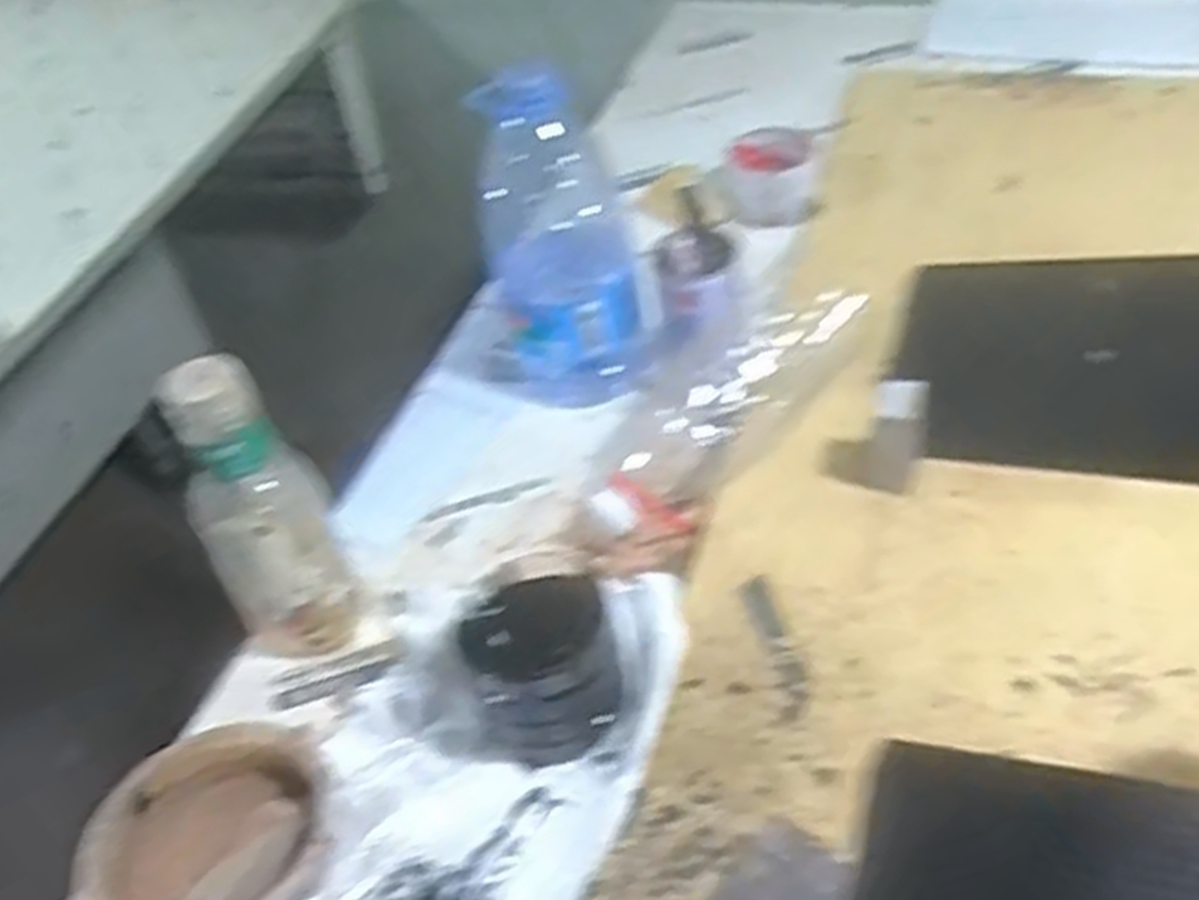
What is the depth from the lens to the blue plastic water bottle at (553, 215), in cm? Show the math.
Opposite edges: (516, 66), (601, 401)
Physical span across the line of sight ≈ 25.1 cm
Apparent span = √((601 - 516)² + (401 - 66)²) = 346 px
Focal length ≈ 1190 px
Distance from the camera = focal length × physical span / apparent span = 1190 × 25.1 / 346 = 86.3 cm
